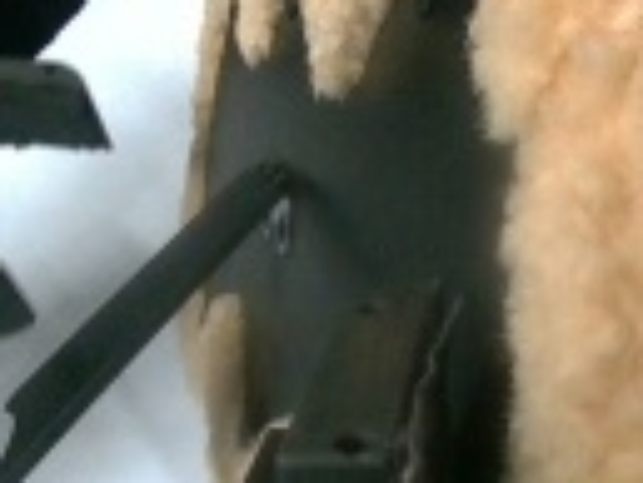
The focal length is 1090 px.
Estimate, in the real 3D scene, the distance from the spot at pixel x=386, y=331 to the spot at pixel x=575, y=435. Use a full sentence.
The estimated distance from the spot at pixel x=575, y=435 to the spot at pixel x=386, y=331 is 2.1 cm.
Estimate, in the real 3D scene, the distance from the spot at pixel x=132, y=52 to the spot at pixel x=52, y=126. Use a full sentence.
The estimated distance from the spot at pixel x=52, y=126 to the spot at pixel x=132, y=52 is 18.7 cm.
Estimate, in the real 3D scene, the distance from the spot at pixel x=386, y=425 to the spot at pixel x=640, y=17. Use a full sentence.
The estimated distance from the spot at pixel x=640, y=17 to the spot at pixel x=386, y=425 is 3.4 cm.
